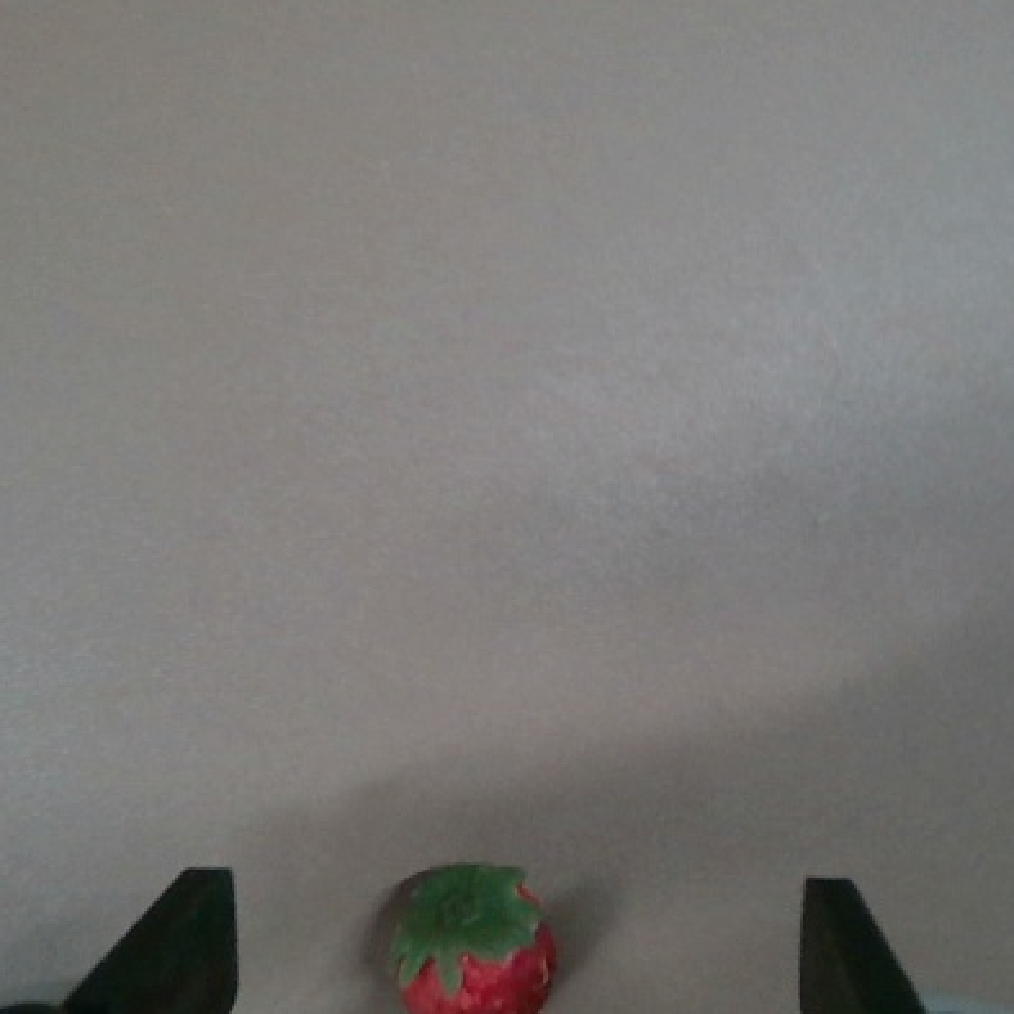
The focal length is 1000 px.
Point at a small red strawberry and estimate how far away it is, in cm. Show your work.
Position in the image: (474, 948)
Edges: (392, 956), (554, 956)
Apparent size = 554 - 392 = 162 px
Actual size: about 3.0 cm
Depth = focal length * actual size / apparent size = 1000 * 3.0 / 162 = 18.5 cm
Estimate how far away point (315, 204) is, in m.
0.21
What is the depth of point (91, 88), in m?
0.20
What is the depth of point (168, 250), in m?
0.20
